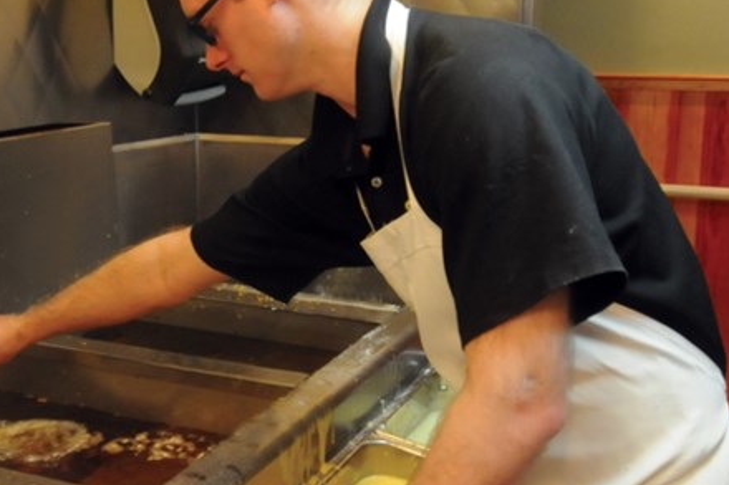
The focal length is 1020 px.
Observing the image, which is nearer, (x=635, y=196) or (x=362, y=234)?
(x=635, y=196)

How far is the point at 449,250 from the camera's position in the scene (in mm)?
1041

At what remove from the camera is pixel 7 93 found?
2.21m

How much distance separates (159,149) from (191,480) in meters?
1.59

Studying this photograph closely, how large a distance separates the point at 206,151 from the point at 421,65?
1960 mm

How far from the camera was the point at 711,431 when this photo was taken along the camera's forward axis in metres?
1.25

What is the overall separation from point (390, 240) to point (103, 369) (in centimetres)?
91

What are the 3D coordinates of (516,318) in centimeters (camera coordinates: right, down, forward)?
(14, 7, 98)

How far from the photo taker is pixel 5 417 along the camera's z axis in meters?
1.85

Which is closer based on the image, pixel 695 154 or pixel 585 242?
pixel 585 242

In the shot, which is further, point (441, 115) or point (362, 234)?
point (362, 234)

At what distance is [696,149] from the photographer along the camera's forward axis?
384 cm

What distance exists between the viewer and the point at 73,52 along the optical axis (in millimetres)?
2398

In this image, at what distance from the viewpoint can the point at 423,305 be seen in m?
1.25

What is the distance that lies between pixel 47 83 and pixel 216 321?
2.25 ft

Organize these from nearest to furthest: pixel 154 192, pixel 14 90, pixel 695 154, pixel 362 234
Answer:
1. pixel 362 234
2. pixel 14 90
3. pixel 154 192
4. pixel 695 154

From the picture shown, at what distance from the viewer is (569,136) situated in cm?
103

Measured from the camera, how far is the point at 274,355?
2.21 metres

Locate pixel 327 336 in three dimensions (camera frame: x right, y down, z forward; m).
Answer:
(-0.08, 0.21, 2.25)

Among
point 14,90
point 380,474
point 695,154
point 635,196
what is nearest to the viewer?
point 635,196

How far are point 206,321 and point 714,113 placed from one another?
2.25 metres

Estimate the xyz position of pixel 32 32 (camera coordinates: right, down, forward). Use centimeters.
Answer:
(-76, -48, 226)

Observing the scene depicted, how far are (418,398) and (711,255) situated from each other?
2.18 m
